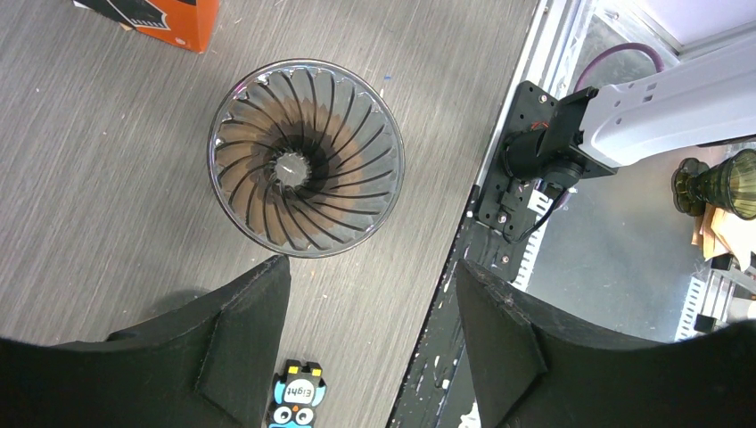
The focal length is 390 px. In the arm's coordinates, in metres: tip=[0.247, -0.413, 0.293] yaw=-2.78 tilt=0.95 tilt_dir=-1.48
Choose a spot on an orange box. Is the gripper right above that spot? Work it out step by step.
Orange box: pixel (176, 21)
Going straight down, the gripper lands at: (327, 251)
Gap right in the picture ≈ -0.096 m
Gap up in the picture ≈ 0.182 m
Picture right, in the arm's axes = (cos(yaw), sin(yaw)) = (cos(-2.78), sin(-2.78)) = (-0.935, -0.354)
Picture up, in the arm's axes = (-sin(yaw), cos(yaw)) = (0.354, -0.935)
Move = gap right × picture right + gap up × picture up = -0.096 × (-0.935, -0.354) + 0.182 × (0.354, -0.935) = (0.154, -0.136) m
Goal = tip + move = (0.247, -0.413) + (0.154, -0.136) = (0.401, -0.549) m
Distance to move = √(0.154² + (-0.136)²) = 0.205 m
Lined up (within 0.02 m)? 0.205 ≥ 0.02, so no
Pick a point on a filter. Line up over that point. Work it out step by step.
Filter: pixel (306, 155)
Going straight down, the gripper lands at: (327, 251)
Gap right in the picture ≈ -0.001 m
Gap up in the picture ≈ 0.065 m
Picture right, in the arm's axes = (cos(yaw), sin(yaw)) = (cos(-2.78), sin(-2.78)) = (-0.935, -0.354)
Picture up, in the arm's axes = (-sin(yaw), cos(yaw)) = (0.354, -0.935)
Move = gap right × picture right + gap up × picture up = -0.001 × (-0.935, -0.354) + 0.065 × (0.354, -0.935) = (0.024, -0.060) m
Goal = tip + move = (0.247, -0.413) + (0.024, -0.060) = (0.271, -0.473) m
Distance to move = √(0.024² + (-0.060)²) = 0.065 m
Lined up already (within 0.02 m)? 0.065 ≥ 0.02, so no
